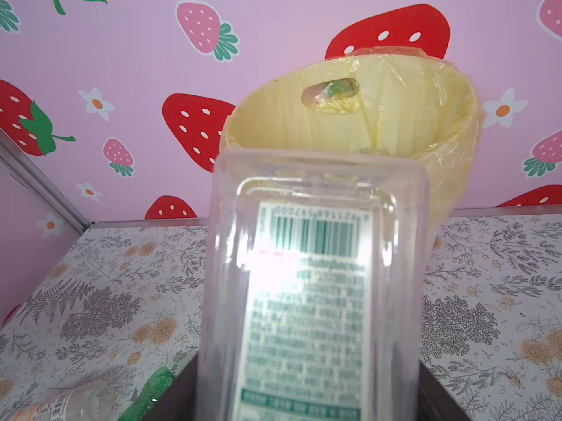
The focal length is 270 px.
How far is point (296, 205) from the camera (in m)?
0.062
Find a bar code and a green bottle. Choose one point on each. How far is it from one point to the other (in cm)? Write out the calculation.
Bar code: pixel (319, 236), depth ≈ 6.0 cm
Green bottle: pixel (161, 378), depth ≈ 37.6 cm
Difference in the image plane ≈ 29.6 cm
Depth difference = 37.6 - 6.0 = 31.6 cm
Total distance = √(difference in the image plane² + depth difference²) = √(29.6² + 31.6²) = 43.3 cm
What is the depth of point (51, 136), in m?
0.594
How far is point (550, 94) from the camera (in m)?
0.413
